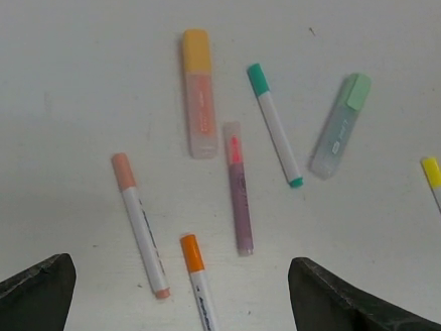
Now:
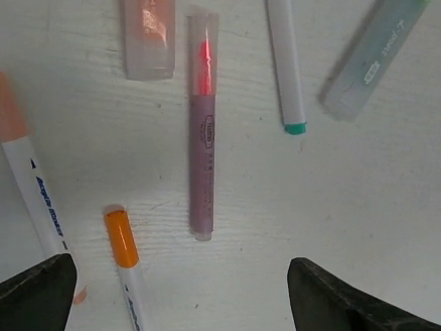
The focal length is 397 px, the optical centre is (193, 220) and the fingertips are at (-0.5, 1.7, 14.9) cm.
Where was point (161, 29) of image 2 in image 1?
[209, 130]
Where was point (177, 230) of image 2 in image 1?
[229, 251]
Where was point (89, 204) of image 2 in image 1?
[171, 232]
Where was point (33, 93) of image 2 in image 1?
[140, 165]
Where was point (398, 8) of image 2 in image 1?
[342, 114]
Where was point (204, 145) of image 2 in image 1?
[240, 190]
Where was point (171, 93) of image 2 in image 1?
[217, 166]
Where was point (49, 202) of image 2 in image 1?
[149, 225]
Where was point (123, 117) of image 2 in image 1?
[190, 179]
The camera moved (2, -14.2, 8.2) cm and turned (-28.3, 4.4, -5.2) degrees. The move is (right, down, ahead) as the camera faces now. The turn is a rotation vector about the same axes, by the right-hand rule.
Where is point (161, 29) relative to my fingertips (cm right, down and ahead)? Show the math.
Same point in image 1: (209, 130)
Lens distortion: small
Without the rotation = (209, 130) rotated by (28.3, -4.4, 5.2) degrees = (199, -124)
Disparity in y = -124 - 29 = -153 px
Pixels from centre = -124 - 220 = -344 px
Depth = (focal length · move down - pixels from centre · move ahead) / disparity = (397 · (-14.2) - (-344) · 8.2) / (-153) = (-5637.4 - (-2820.8)) / (-153) = -2816.6 / (-153) = 18.4 cm
Right of the camera = (x - centre x) · depth / focal length = (161 - 193) · 18.4 / 397 = -1.5 cm
Down from the camera = (y - centre y) · depth / focal length = (29 - 220) · 18.4 / 397 = -8.9 cm
Offset = (right, down, depth) - fingertips = (-1.5, -8.9, 18.4) - (-0.5, 1.7, 14.9) = (-1.0, -10.6, 3.5) cm
If I closed now, would that point be between the fingertips? no
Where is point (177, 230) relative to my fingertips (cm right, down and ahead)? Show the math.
Same point in image 1: (229, 251)
Lens distortion: small
Without the rotation = (229, 251) rotated by (28.3, -4.4, 5.2) degrees = (206, 47)
Disparity in y = 47 - 230 = -183 px
Pixels from centre = 47 - 220 = -173 px
Depth = (focal length · move down - pixels from centre · move ahead) / disparity = (397 · (-14.2) - (-173) · 8.2) / (-183) = (-5637.4 - (-1418.6)) / (-183) = -4218.8 / (-183) = 23.1 cm
Right of the camera = (x - centre x) · depth / focal length = (177 - 193) · 23.1 / 397 = -0.9 cm
Down from the camera = (y - centre y) · depth / focal length = (230 - 220) · 23.1 / 397 = 0.6 cm
Offset = (right, down, depth) - fingertips = (-0.9, 0.6, 23.1) - (-0.5, 1.7, 14.9) = (-0.4, -1.1, 8.2) cm
If I closed now, would that point be between the fingertips? no
